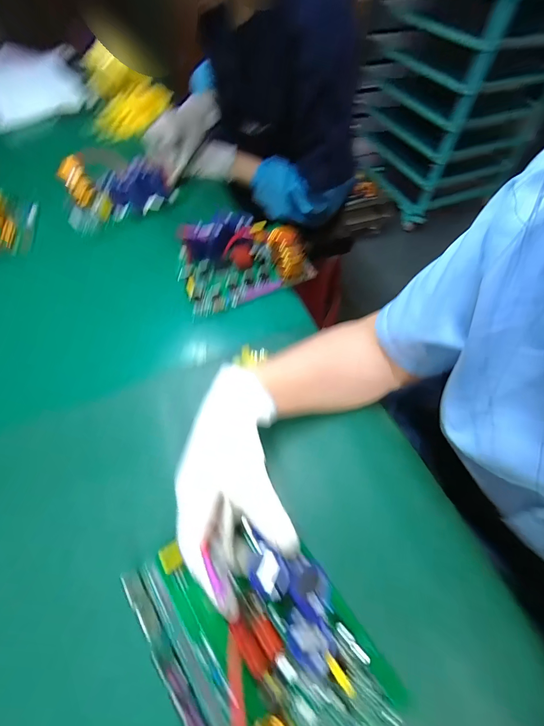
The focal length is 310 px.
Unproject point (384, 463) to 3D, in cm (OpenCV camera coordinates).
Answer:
(12.8, 11.4, 35.9)

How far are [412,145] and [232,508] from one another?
171.0 centimetres

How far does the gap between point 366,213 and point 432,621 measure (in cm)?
153.3

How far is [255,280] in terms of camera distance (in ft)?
1.504

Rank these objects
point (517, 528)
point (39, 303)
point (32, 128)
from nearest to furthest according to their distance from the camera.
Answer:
point (517, 528) → point (39, 303) → point (32, 128)

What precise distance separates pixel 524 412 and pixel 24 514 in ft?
1.980

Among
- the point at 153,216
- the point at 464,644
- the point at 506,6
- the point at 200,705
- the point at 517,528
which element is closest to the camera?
the point at 200,705

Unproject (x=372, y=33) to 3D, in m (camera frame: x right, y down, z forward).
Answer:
(0.455, -1.494, 1.427)

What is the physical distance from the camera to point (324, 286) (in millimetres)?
1017

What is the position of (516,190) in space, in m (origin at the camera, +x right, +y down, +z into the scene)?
(0.159, -0.112, 0.204)

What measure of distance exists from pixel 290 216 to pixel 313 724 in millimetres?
686

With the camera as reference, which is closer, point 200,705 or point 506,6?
point 200,705

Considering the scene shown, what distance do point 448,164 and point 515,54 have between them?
0.375m

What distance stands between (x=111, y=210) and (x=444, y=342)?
1.836ft

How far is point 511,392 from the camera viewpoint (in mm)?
252

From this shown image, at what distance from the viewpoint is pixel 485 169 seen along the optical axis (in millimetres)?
1495

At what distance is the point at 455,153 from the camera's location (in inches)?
53.77

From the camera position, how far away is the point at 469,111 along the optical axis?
1248 millimetres

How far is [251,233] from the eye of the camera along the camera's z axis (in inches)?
19.17

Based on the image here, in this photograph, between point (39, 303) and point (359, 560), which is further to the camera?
point (39, 303)

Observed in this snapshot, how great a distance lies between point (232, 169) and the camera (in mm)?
635

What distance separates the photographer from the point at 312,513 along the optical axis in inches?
13.04

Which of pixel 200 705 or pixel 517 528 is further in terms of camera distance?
pixel 517 528
